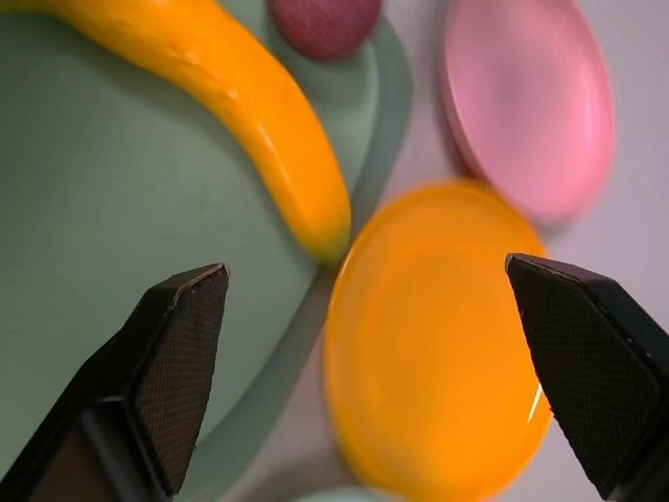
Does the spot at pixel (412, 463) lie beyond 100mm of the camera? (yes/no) yes
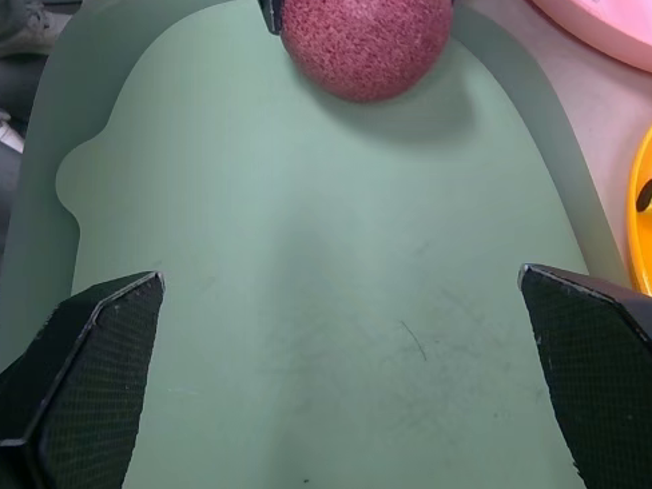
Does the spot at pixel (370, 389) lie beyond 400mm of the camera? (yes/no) no
